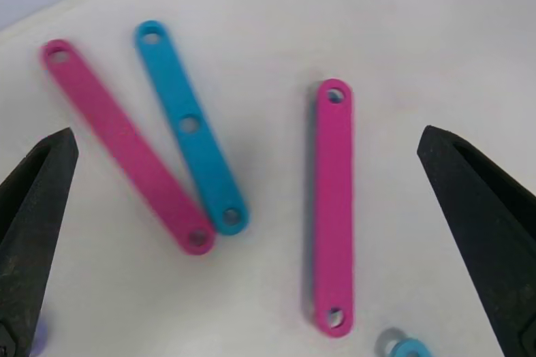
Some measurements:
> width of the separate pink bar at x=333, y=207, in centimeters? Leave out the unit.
2.1
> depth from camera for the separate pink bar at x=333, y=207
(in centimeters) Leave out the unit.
22.3
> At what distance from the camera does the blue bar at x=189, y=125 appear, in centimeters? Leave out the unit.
22.8
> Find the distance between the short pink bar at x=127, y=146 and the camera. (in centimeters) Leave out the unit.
21.4
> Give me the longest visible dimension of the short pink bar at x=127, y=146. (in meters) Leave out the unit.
0.131
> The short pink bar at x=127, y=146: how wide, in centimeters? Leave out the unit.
1.8
